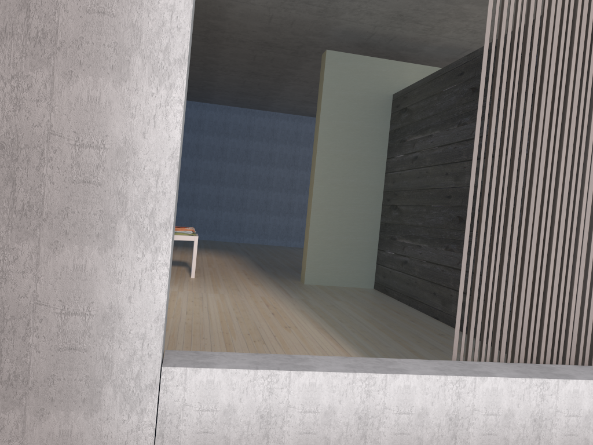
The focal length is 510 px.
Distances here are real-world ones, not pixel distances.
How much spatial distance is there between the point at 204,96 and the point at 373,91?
4.99 meters

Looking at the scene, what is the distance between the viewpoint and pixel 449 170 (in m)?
4.21

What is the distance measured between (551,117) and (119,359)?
1.86 m

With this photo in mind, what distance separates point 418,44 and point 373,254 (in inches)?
94.8

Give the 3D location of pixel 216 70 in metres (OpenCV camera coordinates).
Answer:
(-1.21, -2.29, 7.74)

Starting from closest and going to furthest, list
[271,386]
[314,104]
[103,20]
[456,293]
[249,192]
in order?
[103,20] < [271,386] < [456,293] < [314,104] < [249,192]

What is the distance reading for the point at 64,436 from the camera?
5.05ft

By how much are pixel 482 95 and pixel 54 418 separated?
1858 millimetres

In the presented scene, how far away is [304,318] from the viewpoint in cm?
377

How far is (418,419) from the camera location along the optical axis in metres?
1.77

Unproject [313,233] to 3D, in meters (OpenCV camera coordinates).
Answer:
(0.18, 0.12, 5.52)

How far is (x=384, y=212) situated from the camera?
219 inches

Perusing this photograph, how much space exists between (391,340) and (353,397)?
5.48ft

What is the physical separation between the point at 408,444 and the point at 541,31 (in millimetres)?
1654

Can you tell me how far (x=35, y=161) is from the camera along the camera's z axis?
4.90ft

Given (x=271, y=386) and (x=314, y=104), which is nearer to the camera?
(x=271, y=386)

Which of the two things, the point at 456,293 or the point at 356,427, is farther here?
the point at 456,293

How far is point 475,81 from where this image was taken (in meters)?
3.93

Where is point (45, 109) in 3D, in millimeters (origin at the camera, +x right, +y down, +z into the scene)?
(-729, -327, 1491)

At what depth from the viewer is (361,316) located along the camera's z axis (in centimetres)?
403

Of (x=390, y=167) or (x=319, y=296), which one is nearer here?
(x=319, y=296)

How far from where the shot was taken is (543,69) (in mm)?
2063

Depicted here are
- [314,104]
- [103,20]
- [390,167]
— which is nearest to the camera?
[103,20]
